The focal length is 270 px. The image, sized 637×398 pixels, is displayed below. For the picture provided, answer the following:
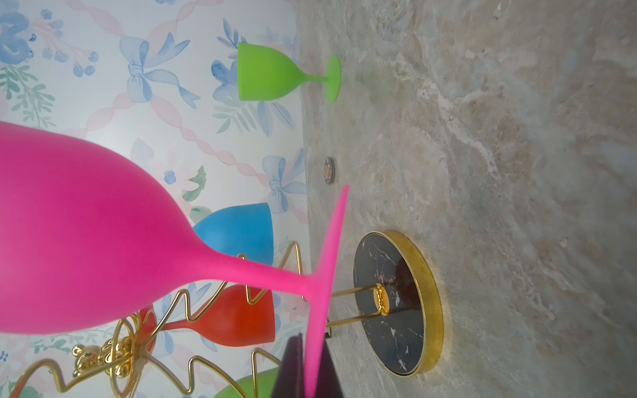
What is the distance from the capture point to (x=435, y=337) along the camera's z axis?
0.267 m

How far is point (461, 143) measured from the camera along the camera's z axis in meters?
0.237

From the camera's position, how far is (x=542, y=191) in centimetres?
18.0

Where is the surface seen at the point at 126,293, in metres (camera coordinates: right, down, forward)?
(-0.068, 0.031, 0.092)

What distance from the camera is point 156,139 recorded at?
621 mm

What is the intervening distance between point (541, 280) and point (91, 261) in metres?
0.242

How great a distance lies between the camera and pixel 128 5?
0.602m

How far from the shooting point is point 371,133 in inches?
14.68

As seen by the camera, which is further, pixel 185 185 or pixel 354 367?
pixel 185 185

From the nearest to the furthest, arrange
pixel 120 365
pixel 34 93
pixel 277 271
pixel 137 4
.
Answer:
1. pixel 277 271
2. pixel 120 365
3. pixel 34 93
4. pixel 137 4

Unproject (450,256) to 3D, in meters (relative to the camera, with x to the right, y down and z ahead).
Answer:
(0.121, 0.049, 0.256)

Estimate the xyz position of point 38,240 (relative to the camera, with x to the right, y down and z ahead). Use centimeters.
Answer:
(-8.2, 1.1, 7.5)

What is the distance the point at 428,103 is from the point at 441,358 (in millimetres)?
234

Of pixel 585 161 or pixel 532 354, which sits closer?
pixel 585 161

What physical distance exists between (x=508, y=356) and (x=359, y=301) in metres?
0.202

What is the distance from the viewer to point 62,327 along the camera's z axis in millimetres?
87

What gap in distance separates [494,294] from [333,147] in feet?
1.130

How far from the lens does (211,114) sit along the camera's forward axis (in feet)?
2.157

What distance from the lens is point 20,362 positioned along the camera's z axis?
0.537m

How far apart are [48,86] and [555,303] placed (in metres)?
0.878

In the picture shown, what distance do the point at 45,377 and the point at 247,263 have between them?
782mm

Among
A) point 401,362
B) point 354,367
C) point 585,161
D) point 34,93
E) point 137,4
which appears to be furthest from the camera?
point 137,4

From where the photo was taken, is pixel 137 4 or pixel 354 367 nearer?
pixel 354 367
